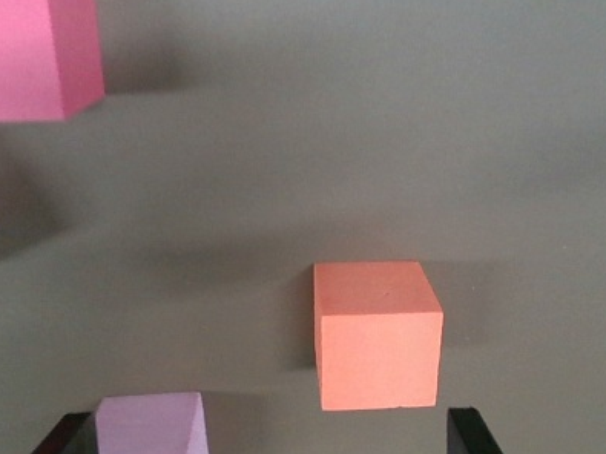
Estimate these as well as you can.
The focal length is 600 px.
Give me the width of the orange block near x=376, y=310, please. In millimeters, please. It measures about 64 millimeters.
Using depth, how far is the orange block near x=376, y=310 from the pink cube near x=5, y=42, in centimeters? Looks like 20.8 centimeters.
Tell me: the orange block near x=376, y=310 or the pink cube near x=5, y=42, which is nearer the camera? The pink cube sits closer.
